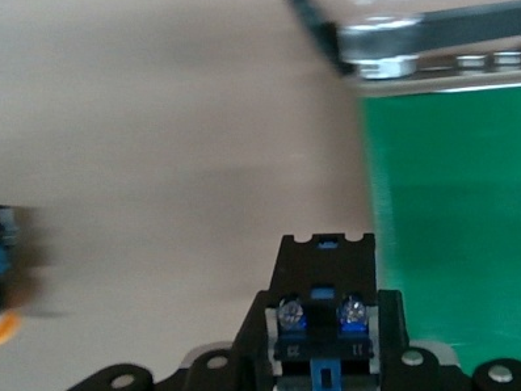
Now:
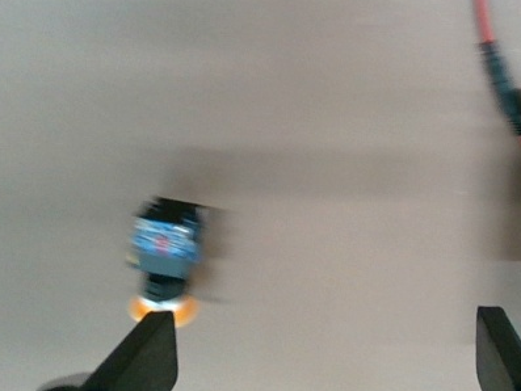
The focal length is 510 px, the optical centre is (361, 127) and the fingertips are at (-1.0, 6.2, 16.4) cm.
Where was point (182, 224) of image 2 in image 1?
out of view
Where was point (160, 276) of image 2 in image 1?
out of view
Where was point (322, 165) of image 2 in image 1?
[133, 141]
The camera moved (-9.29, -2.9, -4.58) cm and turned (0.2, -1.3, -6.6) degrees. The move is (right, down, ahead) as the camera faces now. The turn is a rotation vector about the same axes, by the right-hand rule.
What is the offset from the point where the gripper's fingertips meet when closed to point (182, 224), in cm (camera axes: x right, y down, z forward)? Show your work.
Same point in image 1: out of view, so can't triangulate
Estimated depth ≈ 31.4 cm
Right of the camera = (x − centre x) × depth ÷ focal length = (182 − 361) × 31.4 ÷ 510 = -11.0 cm
Down from the camera = (y − centre y) × depth ÷ focal length = (224 − 127) × 31.4 ÷ 510 = 6.0 cm
From the fingertips = (right, down, depth) − fingertips = (-11.0, 6.0, 31.4) − (-1.0, 6.2, 16.4) = (-10.0, -0.2, 15.0) cm
Would the fingertips close on that exact spot? no
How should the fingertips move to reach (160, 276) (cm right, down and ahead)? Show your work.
Same point in image 1: out of view, so can't triangulate
Estimated depth ≈ 32.5 cm
Right of the camera = (x − centre x) × depth ÷ focal length = (160 − 361) × 32.5 ÷ 510 = -12.8 cm
Down from the camera = (y − centre y) × depth ÷ focal length = (276 − 127) × 32.5 ÷ 510 = 9.5 cm
From the fingertips = (right, down, depth) − fingertips = (-12.8, 9.5, 32.5) − (-1.0, 6.2, 16.4) = (-11.8, 3.3, 16.1) cm
Would the fingertips close on that exact spot? no
